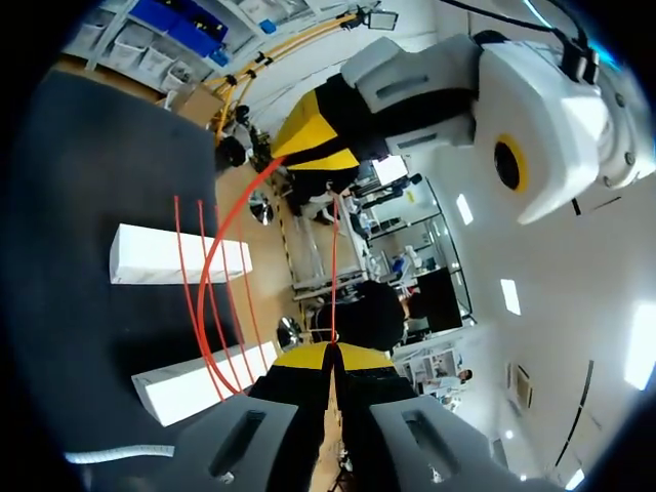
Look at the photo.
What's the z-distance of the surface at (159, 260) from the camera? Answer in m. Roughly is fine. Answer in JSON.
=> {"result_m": 0.24}
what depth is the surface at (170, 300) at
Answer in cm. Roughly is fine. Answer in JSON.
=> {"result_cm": 32}
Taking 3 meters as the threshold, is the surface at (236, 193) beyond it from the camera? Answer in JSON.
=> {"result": false}
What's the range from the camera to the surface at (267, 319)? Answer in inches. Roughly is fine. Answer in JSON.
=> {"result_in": 63}
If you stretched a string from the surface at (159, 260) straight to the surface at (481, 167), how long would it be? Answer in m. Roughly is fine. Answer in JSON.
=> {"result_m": 3.49}
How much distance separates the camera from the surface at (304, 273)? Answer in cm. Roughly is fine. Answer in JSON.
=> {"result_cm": 243}
